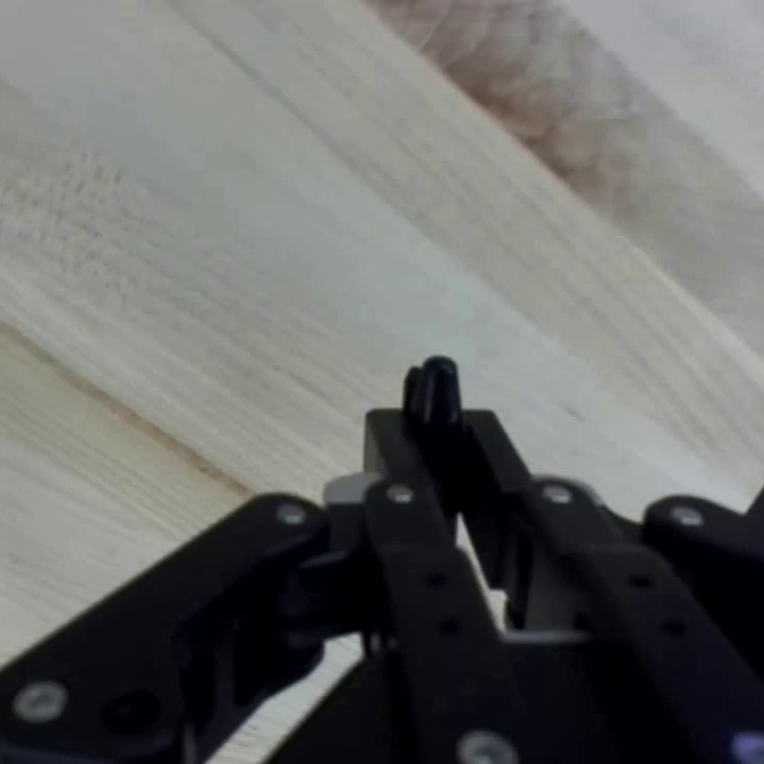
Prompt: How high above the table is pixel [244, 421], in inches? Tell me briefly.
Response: It's 0.0 in up.

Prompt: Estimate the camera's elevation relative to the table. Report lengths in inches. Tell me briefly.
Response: It's 9.6 in up.

